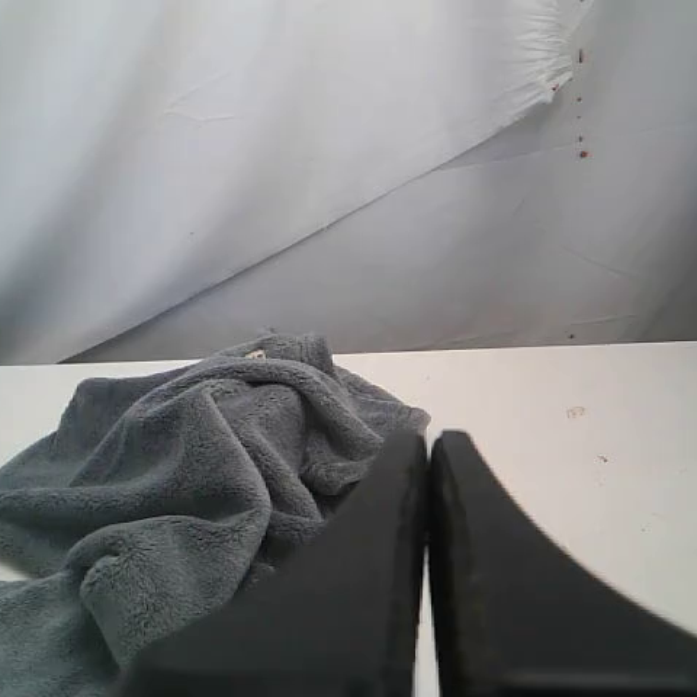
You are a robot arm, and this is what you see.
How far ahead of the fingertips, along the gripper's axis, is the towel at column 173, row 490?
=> 25.5 centimeters ahead.
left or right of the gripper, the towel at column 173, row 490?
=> That's left.
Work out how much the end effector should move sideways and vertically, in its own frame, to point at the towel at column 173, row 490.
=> Move the gripper 14.0 centimeters to the left and 16.4 centimeters down.
